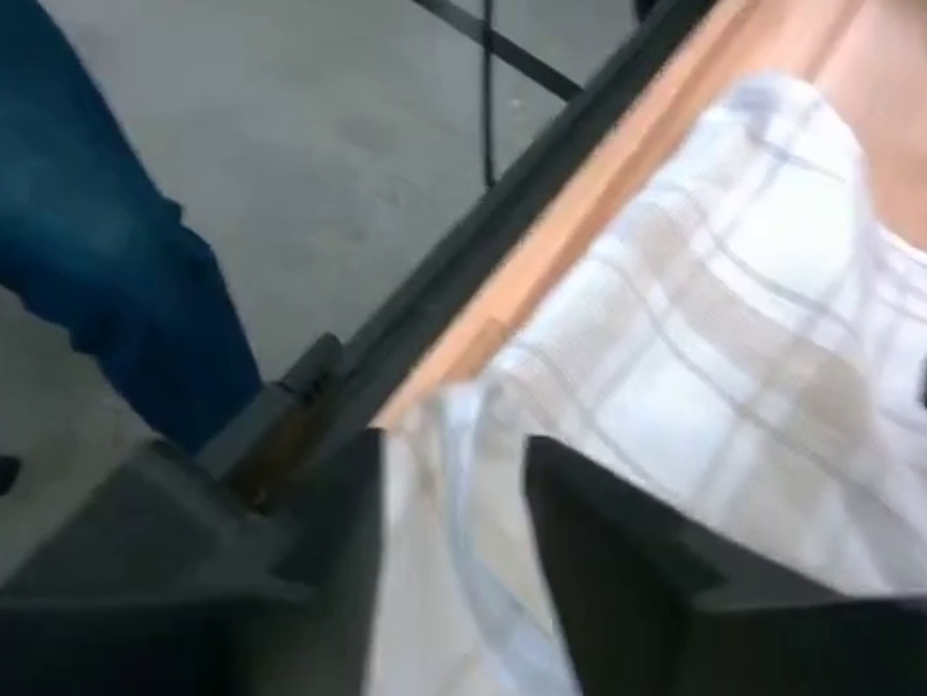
### pointing at the towel at (437, 522): required horizontal and vertical move
0.1 cm left / 4.3 cm down

### Question for the scene: gripper goes 6 cm ahead in its facing direction — is the towel at (437, 522) still beyond it?
no

